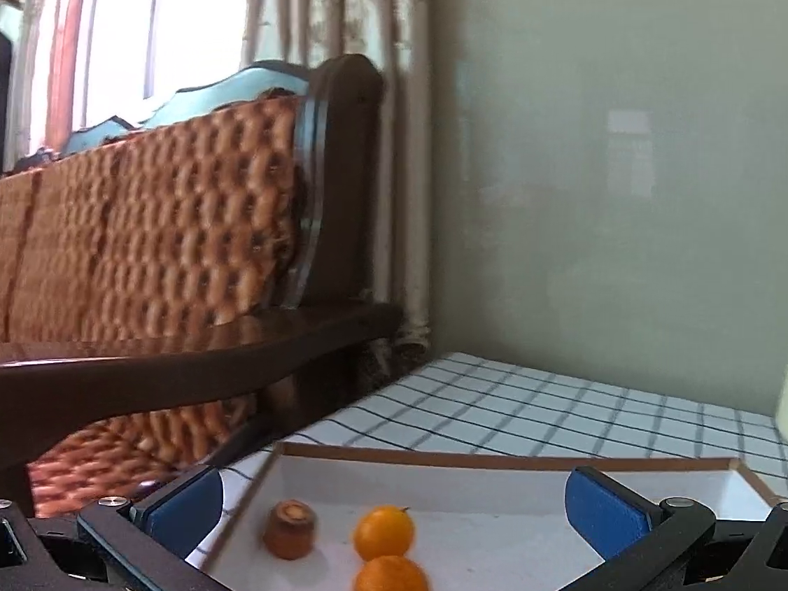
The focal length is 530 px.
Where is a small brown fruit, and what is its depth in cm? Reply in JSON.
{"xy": [292, 529], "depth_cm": 28.0}
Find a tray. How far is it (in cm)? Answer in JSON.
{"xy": [509, 463], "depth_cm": 32.6}
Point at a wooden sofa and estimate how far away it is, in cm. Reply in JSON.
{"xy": [152, 224], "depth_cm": 74.3}
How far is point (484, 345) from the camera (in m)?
0.72
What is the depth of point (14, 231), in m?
1.15
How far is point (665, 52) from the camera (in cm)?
50.1
